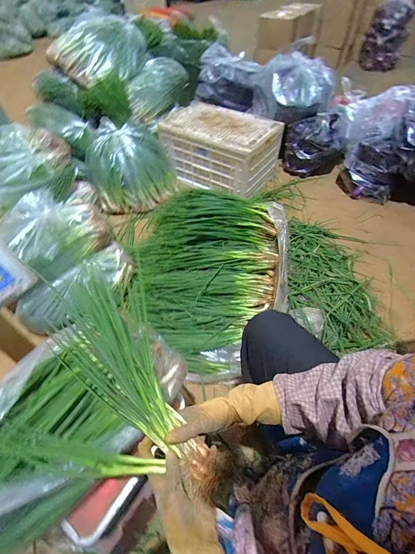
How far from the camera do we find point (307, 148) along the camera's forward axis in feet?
4.748

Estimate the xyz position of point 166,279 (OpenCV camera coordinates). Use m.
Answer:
(-0.145, 0.008, 0.973)

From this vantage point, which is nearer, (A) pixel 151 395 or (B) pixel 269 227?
(A) pixel 151 395

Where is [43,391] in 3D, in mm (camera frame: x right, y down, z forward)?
(-316, 221, 524)

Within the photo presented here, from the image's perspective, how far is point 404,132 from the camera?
45.88 inches

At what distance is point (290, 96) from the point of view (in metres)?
1.386

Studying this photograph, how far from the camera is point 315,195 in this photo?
1.424 meters

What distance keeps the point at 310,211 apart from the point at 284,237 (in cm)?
46.0

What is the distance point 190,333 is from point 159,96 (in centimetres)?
122.7

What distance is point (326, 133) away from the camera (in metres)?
1.416

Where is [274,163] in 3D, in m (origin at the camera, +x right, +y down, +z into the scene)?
(0.362, -0.614, 1.472)

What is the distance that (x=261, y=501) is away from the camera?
1.434 ft

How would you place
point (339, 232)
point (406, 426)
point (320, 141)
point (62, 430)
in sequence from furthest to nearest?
point (320, 141) > point (339, 232) > point (62, 430) > point (406, 426)

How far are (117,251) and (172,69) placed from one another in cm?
117.5

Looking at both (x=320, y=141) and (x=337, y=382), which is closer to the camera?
(x=337, y=382)

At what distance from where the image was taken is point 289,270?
3.550 ft

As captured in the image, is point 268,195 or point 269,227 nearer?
point 269,227

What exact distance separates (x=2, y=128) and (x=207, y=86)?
1.055 m

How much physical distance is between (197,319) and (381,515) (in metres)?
0.737

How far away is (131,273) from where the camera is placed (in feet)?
3.323

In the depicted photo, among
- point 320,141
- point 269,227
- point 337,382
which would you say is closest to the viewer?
point 337,382

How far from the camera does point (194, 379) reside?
2.804 ft

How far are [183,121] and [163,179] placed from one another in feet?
1.174
